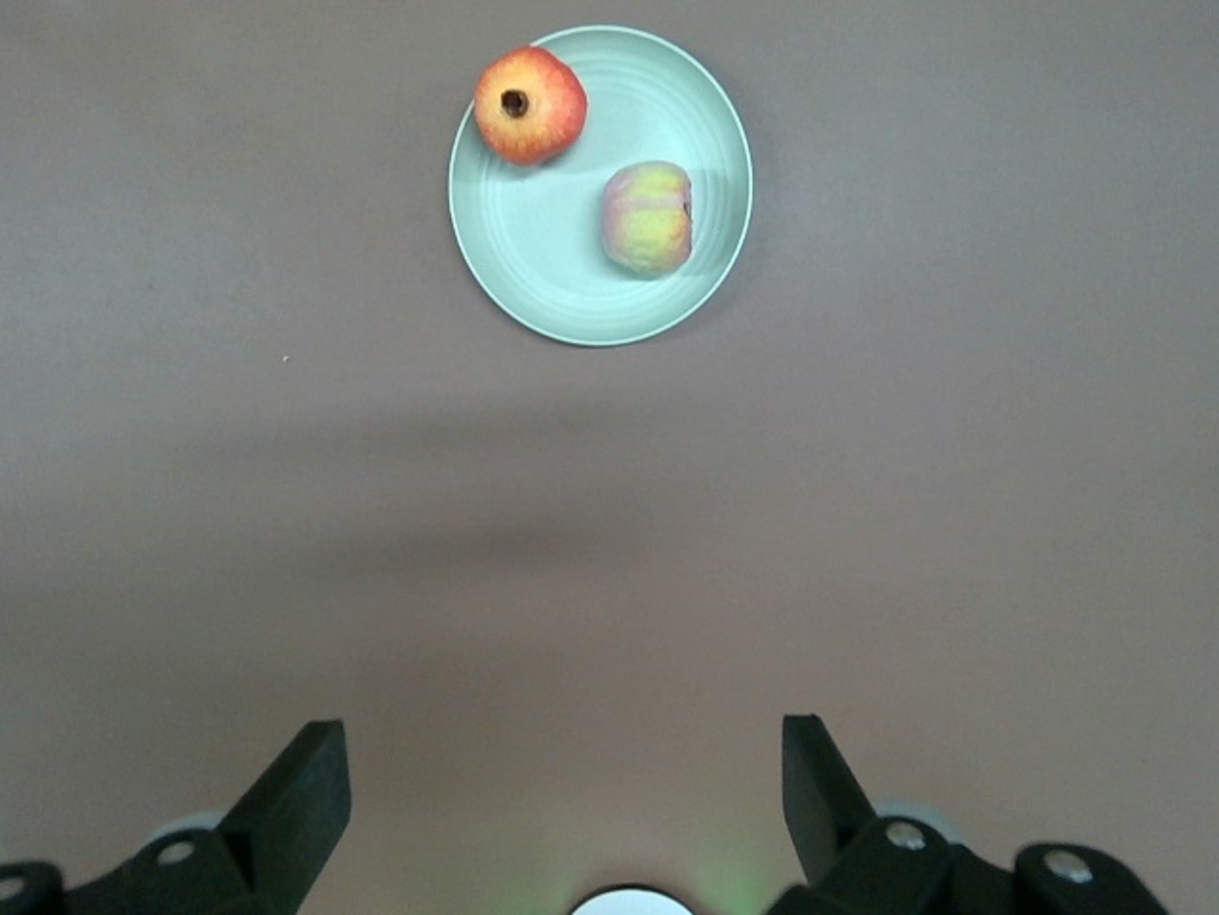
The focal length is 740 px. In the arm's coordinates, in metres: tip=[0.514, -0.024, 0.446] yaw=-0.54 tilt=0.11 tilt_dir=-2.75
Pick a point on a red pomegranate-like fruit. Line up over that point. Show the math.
Red pomegranate-like fruit: pixel (528, 105)
Going straight down, the gripper lands at: (630, 422)
Error right in the picture ~ -0.059 m
Error up in the picture ~ 0.220 m
Picture right, in the arm's axes = (cos(yaw), sin(yaw)) = (cos(-0.54), sin(-0.54)) = (0.858, -0.514)
Picture up, in the arm's axes = (-sin(yaw), cos(yaw)) = (0.514, 0.858)
Move = error right * picture right + error up * picture up = -0.059 * (0.858, -0.514) + 0.220 * (0.514, 0.858) = (0.062, 0.219) m
New position = tip + move = (0.514, -0.024) + (0.062, 0.219) = (0.576, 0.195) m
Distance to move = sqrt(0.062**2 + 0.219**2) = 0.228 m
Lined up before the move (within 0.02 m)? 0.228 >= 0.02, so no
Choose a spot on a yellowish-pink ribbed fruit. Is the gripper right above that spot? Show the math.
Yellowish-pink ribbed fruit: pixel (648, 216)
Going straight down, the gripper lands at: (630, 422)
Error right in the picture ~ 0.017 m
Error up in the picture ~ 0.152 m
Picture right, in the arm's axes = (cos(yaw), sin(yaw)) = (cos(-0.54), sin(-0.54)) = (0.858, -0.514)
Picture up, in the arm's axes = (-sin(yaw), cos(yaw)) = (0.514, 0.858)
Move = error right * picture right + error up * picture up = 0.017 * (0.858, -0.514) + 0.152 * (0.514, 0.858) = (0.093, 0.122) m
New position = tip + move = (0.514, -0.024) + (0.093, 0.122) = (0.607, 0.098) m
Distance to move = sqrt(0.093**2 + 0.122**2) = 0.153 m
Lined up (within 0.02 m)? 0.153 >= 0.02, so no
